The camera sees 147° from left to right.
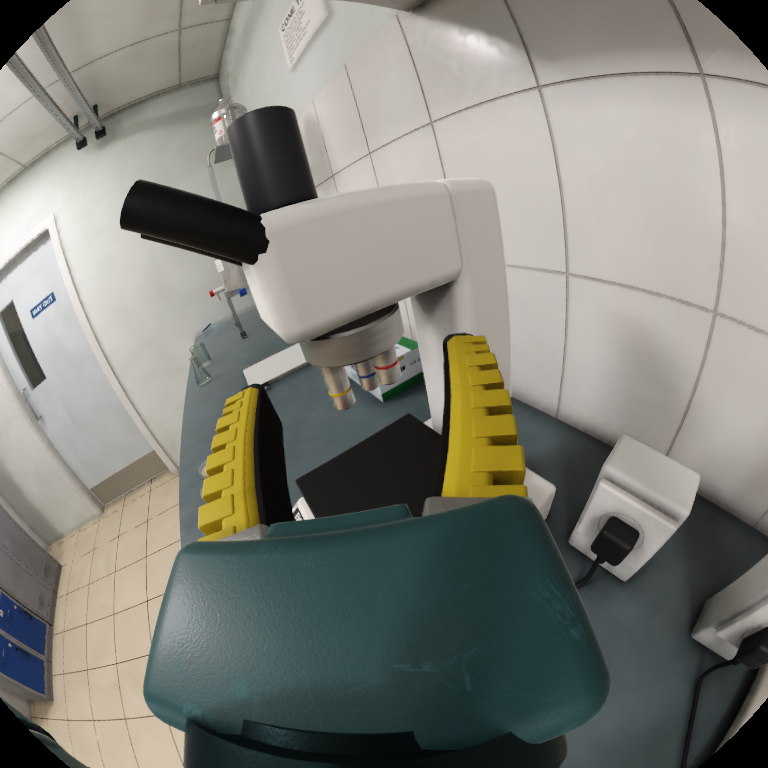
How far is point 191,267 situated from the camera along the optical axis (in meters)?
1.515

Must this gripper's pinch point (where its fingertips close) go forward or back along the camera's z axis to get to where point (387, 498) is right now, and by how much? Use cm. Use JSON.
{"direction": "forward", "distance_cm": 10.8}

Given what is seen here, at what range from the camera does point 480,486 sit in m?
0.061

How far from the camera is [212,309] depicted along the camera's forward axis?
169.0cm

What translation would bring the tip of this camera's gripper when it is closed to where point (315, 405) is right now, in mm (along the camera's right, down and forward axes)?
(-138, 46, 509)

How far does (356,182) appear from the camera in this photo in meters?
0.594

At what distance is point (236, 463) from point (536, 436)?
44.7 cm

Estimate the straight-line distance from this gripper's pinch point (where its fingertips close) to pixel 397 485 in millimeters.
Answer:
150

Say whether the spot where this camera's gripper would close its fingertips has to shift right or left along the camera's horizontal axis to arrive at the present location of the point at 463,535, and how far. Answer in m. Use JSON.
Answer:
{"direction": "right", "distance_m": 0.026}

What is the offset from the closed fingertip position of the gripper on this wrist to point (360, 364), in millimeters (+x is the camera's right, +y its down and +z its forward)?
(-4, -16, 78)

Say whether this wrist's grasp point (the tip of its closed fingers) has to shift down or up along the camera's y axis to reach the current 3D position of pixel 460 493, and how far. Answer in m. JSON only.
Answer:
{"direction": "down", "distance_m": 0.022}

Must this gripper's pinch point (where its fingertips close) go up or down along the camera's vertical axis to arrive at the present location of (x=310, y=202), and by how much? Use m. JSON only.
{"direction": "up", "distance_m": 0.089}

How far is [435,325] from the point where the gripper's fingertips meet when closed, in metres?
0.110

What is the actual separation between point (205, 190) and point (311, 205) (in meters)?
2.004

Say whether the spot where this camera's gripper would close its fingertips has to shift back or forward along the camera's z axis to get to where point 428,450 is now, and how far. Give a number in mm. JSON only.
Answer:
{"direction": "forward", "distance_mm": 146}

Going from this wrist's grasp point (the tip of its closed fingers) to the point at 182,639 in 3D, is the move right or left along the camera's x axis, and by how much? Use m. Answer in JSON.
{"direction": "left", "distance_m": 0.022}

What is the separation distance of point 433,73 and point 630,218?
359 millimetres

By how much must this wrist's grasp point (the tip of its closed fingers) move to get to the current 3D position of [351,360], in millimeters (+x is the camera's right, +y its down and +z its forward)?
(-5, -15, 24)

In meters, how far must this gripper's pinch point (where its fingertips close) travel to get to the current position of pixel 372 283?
0.055

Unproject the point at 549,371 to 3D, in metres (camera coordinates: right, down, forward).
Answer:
(0.261, -0.020, 0.422)
